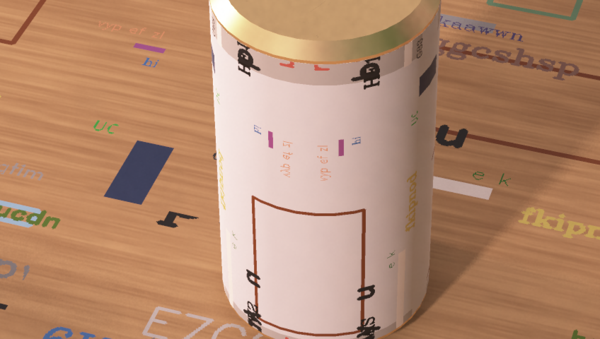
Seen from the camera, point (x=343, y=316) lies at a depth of 625 mm.
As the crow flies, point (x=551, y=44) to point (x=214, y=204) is 149 mm.
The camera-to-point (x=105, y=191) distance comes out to 696 mm.
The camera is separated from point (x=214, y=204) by 691 mm.
